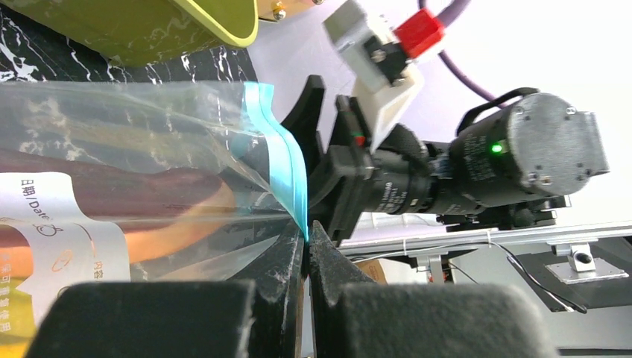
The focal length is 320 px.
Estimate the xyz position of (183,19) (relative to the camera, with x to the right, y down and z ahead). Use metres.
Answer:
(-0.113, -0.145, 0.285)

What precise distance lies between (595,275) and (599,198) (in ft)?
0.57

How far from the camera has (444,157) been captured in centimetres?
22.7

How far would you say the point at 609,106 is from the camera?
0.66 metres

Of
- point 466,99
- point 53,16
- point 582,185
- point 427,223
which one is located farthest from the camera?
point 427,223

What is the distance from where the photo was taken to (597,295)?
654 millimetres

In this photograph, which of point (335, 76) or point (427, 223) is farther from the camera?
point (427, 223)

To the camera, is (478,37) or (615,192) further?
(615,192)

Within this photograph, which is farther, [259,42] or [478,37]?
[259,42]

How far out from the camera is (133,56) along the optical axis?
35.4cm

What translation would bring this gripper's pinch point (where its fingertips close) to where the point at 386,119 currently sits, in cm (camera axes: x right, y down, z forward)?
(4.6, -5.5, 3.6)

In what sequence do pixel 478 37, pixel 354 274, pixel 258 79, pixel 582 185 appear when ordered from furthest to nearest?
pixel 258 79, pixel 478 37, pixel 582 185, pixel 354 274

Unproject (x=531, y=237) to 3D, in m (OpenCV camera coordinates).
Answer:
(0.524, 0.132, 0.757)

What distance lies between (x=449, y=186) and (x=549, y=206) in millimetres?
87

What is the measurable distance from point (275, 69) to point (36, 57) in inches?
20.32

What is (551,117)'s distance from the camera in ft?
0.56

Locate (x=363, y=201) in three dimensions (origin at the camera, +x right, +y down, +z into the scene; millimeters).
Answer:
(33, 12, 203)

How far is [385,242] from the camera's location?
87.7 centimetres

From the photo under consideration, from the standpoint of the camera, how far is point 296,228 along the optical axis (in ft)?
0.40

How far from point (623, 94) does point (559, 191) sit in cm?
72.4

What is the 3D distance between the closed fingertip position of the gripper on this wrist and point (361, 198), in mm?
62

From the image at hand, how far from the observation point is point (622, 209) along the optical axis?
0.73m

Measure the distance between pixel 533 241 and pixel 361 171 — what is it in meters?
0.79

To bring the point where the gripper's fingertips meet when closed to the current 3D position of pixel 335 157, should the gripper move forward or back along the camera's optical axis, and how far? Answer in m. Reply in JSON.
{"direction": "forward", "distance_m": 0.025}

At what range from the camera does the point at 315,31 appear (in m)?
0.71

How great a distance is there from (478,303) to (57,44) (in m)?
0.43

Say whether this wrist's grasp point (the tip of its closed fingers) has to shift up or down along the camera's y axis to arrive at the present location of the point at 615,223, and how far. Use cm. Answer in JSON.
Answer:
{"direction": "down", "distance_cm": 7.5}
